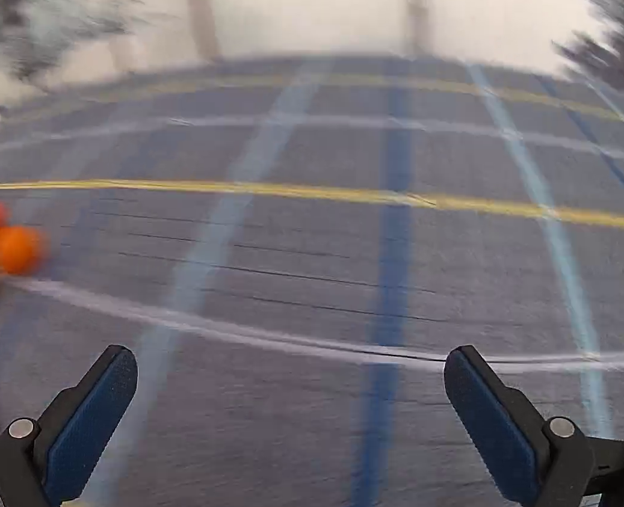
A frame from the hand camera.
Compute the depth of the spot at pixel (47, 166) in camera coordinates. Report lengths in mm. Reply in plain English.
Relative to the camera, the spot at pixel (47, 166) sits at a depth of 331 mm.
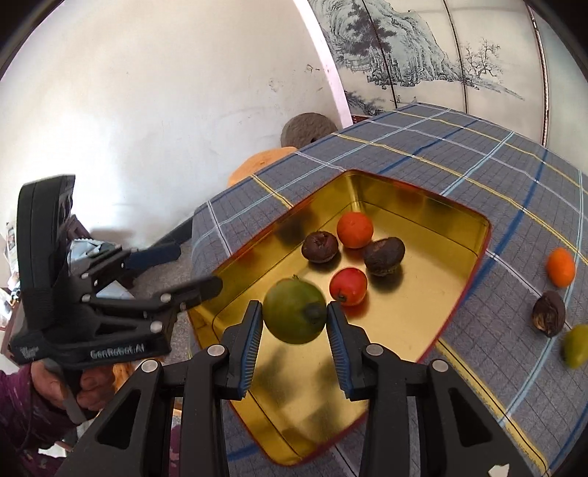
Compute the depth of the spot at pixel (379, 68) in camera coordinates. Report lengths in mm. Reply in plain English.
Relative to the camera, the spot at pixel (379, 68) sits at a depth of 971 mm.
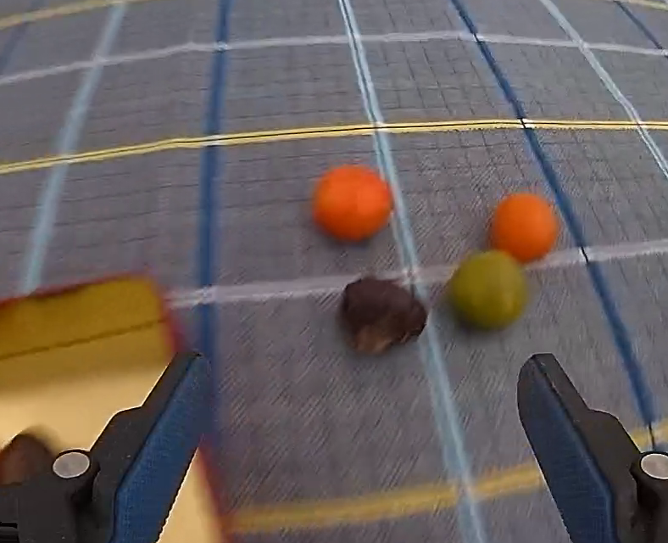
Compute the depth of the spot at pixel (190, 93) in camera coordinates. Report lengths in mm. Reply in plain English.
Relative to the camera, the spot at pixel (190, 93) sits at a depth of 338 mm.
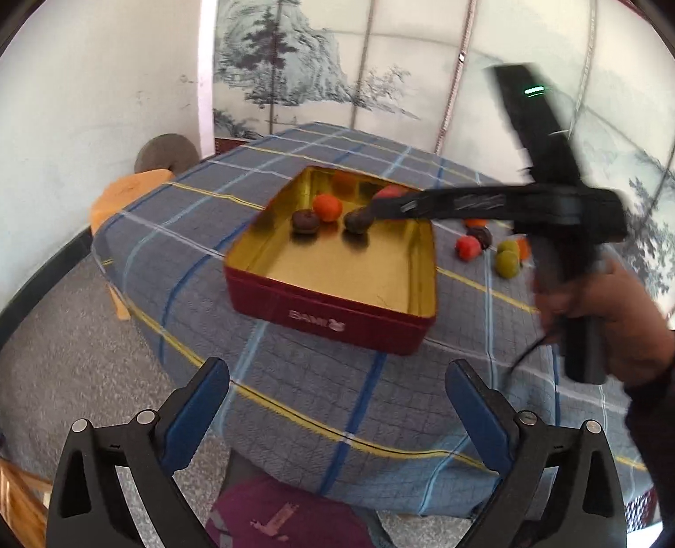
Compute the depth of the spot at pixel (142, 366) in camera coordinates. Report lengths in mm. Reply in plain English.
Relative to the camera, the spot at pixel (142, 366) sits at a depth of 725 mm.
